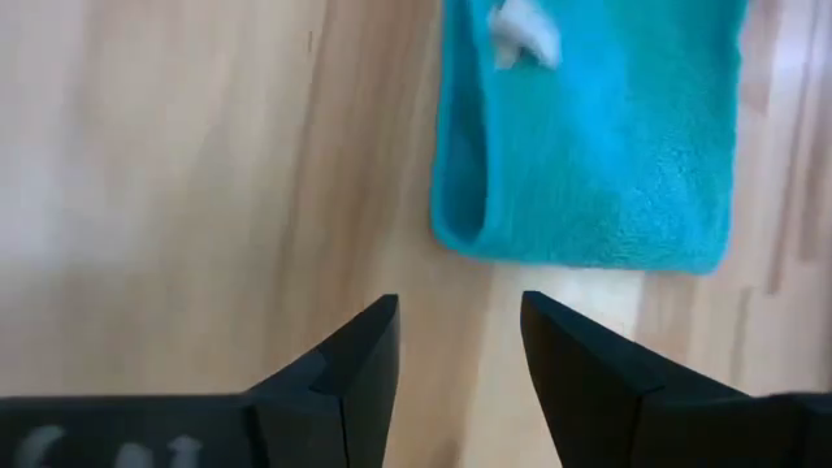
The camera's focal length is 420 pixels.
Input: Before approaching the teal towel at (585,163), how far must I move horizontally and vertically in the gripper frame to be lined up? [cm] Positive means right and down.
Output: (4.7, -3.0)
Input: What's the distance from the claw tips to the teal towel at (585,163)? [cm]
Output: 7.4
